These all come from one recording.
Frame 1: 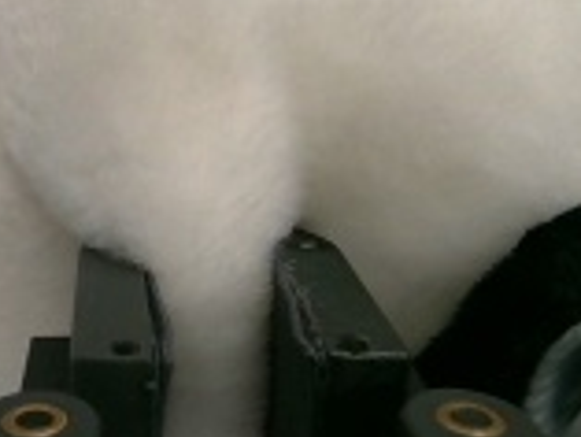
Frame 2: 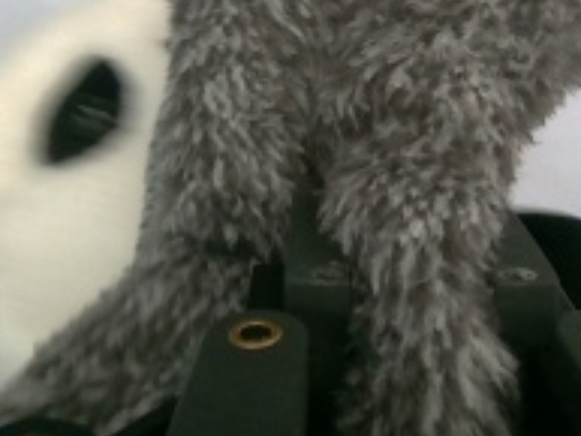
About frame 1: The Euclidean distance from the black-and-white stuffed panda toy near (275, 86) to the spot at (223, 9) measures 2 centimetres.
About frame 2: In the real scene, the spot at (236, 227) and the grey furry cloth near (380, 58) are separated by 3 centimetres, point to point.
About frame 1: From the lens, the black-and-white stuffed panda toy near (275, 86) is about 10 centimetres away.
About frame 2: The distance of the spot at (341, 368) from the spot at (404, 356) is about 1 centimetre.
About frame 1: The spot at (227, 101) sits 10 centimetres from the camera.
